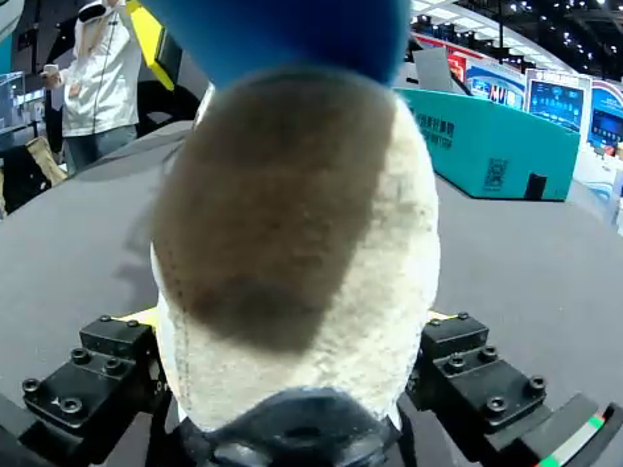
Estimate depth: the spot at pixel x=479, y=170.
Answer:
338 millimeters.
So is the spot at pixel x=85, y=236 further from the camera than 300 millimeters, would you say?
Answer:
No.
What's the range from the camera to the spot at pixel x=426, y=251?
Answer:
61 millimeters.
From where the camera stands, is the spot at pixel x=477, y=25 or the spot at pixel x=178, y=341 closer?
Answer:
The spot at pixel x=178, y=341.
Quick one: the spot at pixel x=71, y=219 nearer the lens than the spot at pixel x=140, y=391?
Answer:
No.
